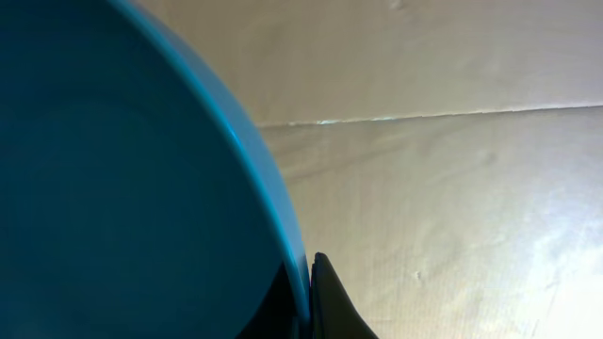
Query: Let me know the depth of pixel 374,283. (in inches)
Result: 15.6 in
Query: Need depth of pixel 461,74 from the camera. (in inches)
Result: 11.1 in
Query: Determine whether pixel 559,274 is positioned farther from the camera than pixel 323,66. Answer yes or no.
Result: Yes
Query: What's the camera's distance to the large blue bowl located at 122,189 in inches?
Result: 5.2 in
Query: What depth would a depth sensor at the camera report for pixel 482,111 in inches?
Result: 11.7 in
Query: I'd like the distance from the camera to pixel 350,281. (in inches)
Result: 15.6 in
